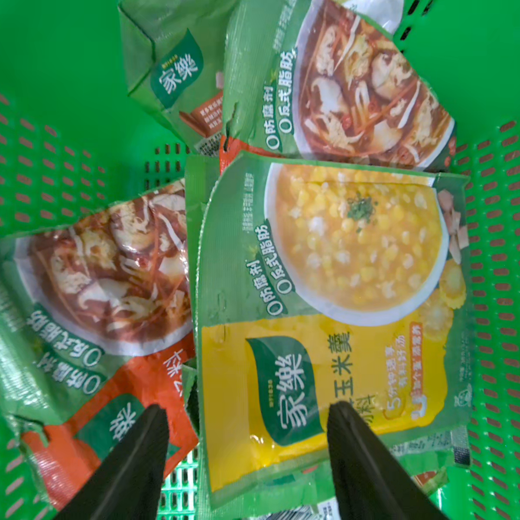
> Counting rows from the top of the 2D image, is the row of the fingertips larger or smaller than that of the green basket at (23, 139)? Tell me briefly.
The row number is larger for the fingertips.
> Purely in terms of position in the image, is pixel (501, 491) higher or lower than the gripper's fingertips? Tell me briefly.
Pixel (501, 491) is lower in the image.
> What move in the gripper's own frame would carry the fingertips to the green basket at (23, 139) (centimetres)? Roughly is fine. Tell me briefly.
9cm to the left, 7cm up and 6cm forward, gripper frame.
